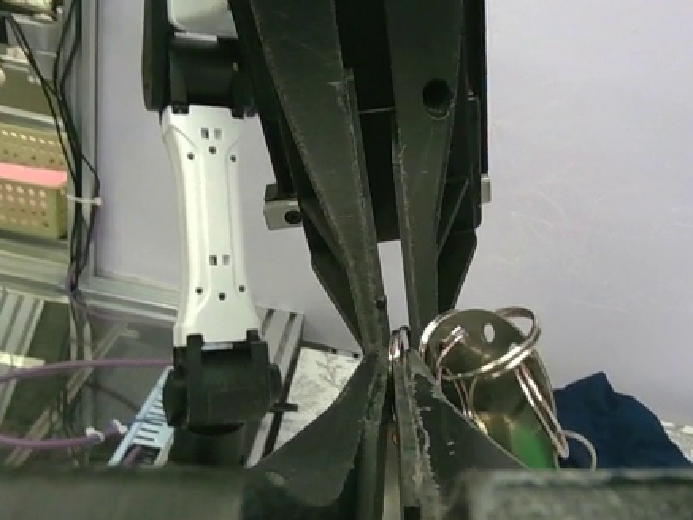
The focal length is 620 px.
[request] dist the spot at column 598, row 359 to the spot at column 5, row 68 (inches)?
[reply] 47.3 inches.
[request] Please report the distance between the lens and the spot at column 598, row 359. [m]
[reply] 0.839 metres.
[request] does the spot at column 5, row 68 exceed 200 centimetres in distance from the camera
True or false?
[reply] False.
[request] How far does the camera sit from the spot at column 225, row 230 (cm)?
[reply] 51.8 centimetres.
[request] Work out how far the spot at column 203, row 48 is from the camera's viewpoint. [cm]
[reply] 50.9 centimetres.
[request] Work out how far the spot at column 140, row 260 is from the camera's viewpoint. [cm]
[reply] 84.6 centimetres.
